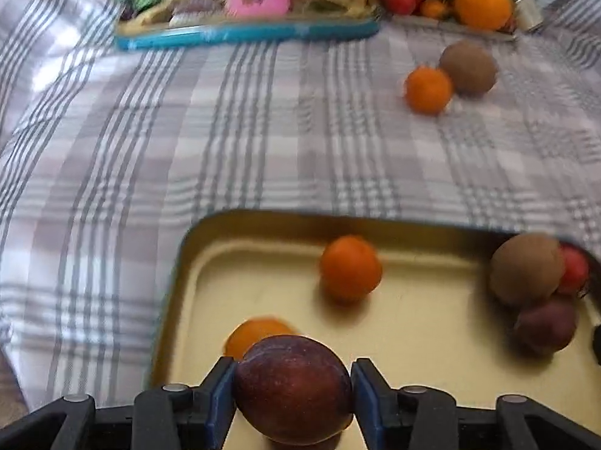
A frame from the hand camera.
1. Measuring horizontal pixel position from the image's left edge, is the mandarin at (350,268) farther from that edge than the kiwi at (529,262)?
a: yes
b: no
b
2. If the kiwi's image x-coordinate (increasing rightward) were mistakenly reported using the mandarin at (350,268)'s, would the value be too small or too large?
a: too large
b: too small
b
